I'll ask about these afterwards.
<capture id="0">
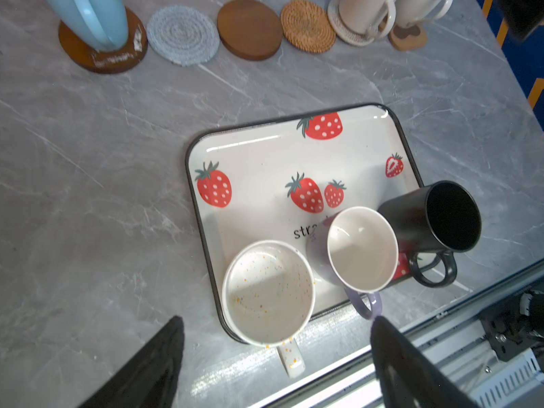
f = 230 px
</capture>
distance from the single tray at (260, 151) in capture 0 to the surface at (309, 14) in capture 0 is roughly 27.9 cm
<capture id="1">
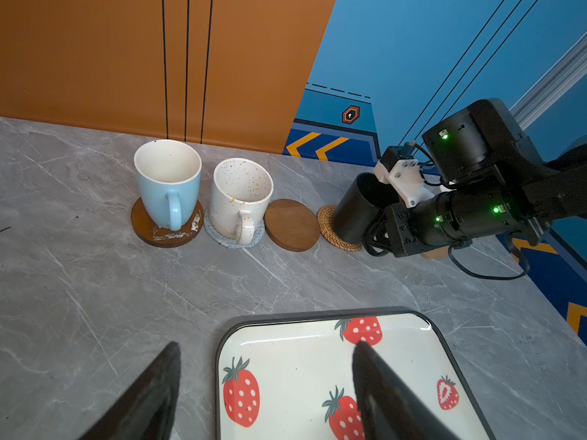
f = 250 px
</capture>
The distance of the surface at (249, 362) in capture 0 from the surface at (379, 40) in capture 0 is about 56.5 cm.
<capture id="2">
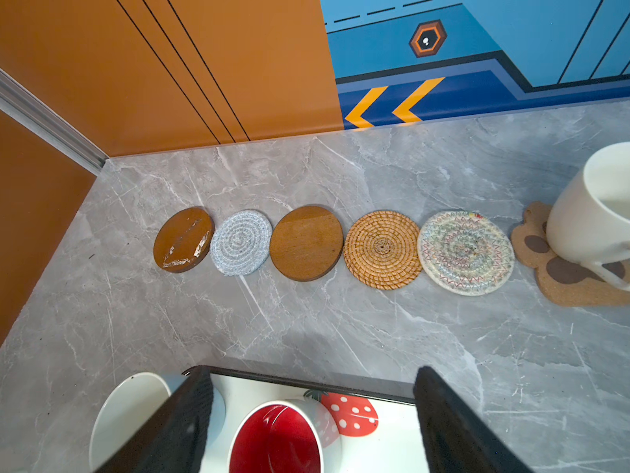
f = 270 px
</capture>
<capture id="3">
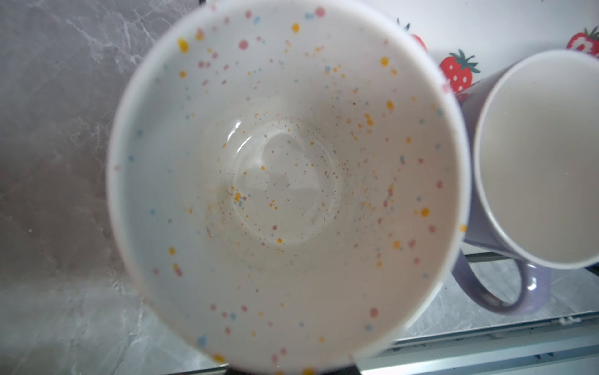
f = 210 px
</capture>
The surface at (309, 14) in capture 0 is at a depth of 41.6 cm.
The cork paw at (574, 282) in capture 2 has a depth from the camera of 28.2 cm.
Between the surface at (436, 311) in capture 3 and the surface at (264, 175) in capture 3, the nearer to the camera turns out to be the surface at (264, 175) in capture 3.
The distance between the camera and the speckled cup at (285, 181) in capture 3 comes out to 14.2 cm.
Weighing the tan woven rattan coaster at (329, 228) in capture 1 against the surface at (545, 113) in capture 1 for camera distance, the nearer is the tan woven rattan coaster at (329, 228) in capture 1.
